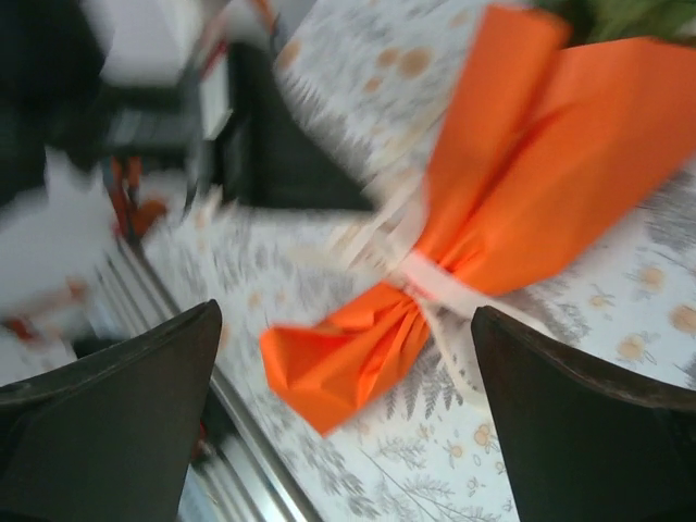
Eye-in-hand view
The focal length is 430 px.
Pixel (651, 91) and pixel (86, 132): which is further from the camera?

In terms of distance to the camera, between pixel (651, 91) and pixel (86, 132) the larger belongs to pixel (651, 91).

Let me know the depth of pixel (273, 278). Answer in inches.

In this image, the depth of pixel (273, 278) is roughly 20.3 inches.

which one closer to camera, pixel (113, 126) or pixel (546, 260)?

In the depth comparison of pixel (113, 126) and pixel (546, 260), the closer one is pixel (113, 126).

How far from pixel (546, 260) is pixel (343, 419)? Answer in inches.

In the real scene, pixel (343, 419) and pixel (546, 260) are separated by 8.3 inches, point to point.

